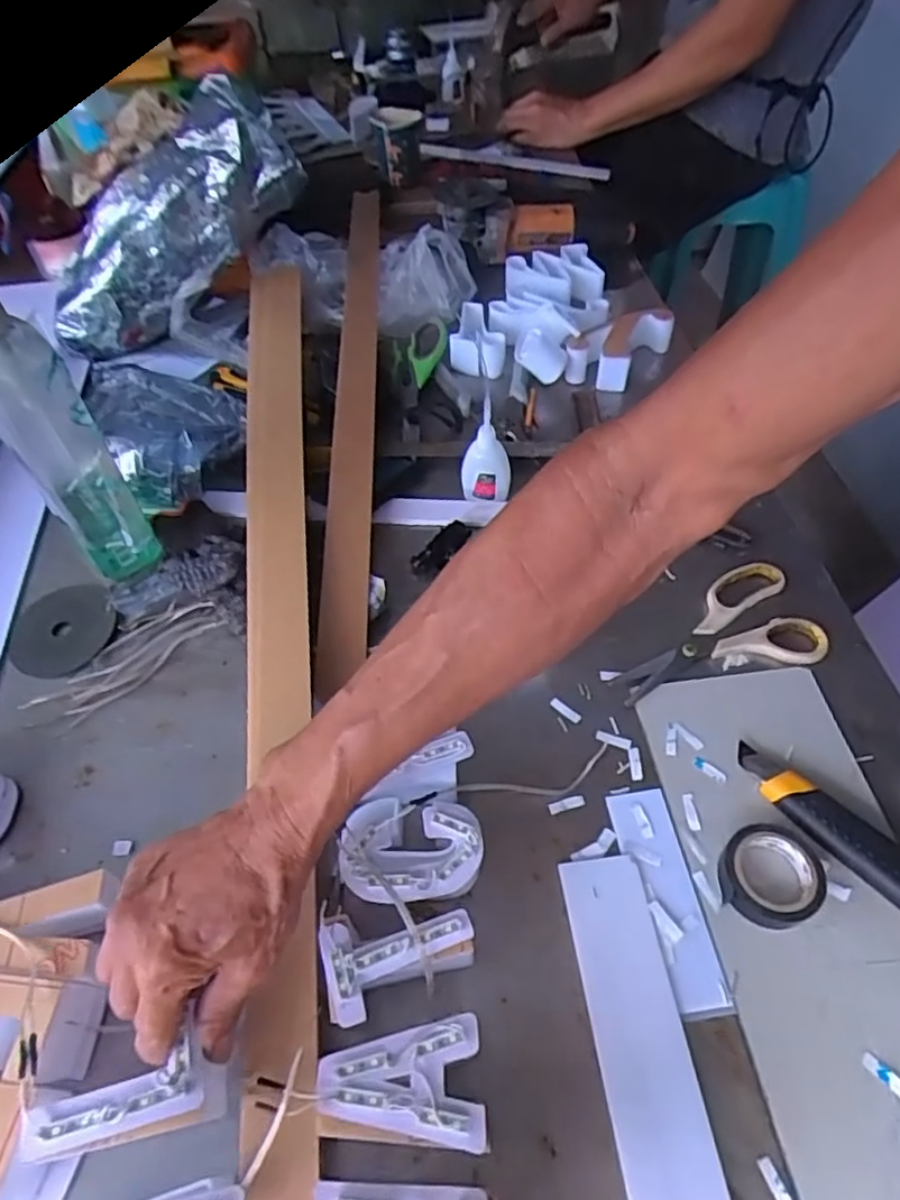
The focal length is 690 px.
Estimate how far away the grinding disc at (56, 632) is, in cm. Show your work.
Edges: (11, 630), (115, 630)
Actual size ≈ 8.8 cm
Size in pixels = 115 − 11 = 104 px
Distance = focal length × actual size / size in pixels = 690 × 8.8 / 104 = 58.4 cm
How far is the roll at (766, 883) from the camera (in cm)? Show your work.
Edges: (718, 878), (826, 878)
Actual size ≈ 6.8 cm
Size in pixels = 826 − 718 = 108 px
Distance = focal length × actual size / size in pixels = 690 × 6.8 / 108 = 43.4 cm
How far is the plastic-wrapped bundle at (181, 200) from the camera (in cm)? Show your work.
Edges: (271, 116), (65, 347)
Actual size ≈ 36.1 cm
Size in pixels = √((271 − 65)² + (347 − 116)²) = 310 px
Distance = focal length × actual size / size in pixels = 690 × 36.1 / 310 = 80.4 cm
